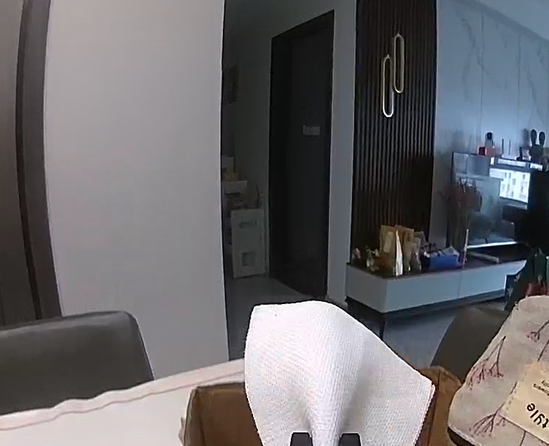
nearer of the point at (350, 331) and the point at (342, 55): point at (350, 331)
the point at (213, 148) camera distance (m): 1.47
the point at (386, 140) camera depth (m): 2.69
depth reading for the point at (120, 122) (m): 1.32
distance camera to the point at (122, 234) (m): 1.37
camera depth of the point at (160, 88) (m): 1.36
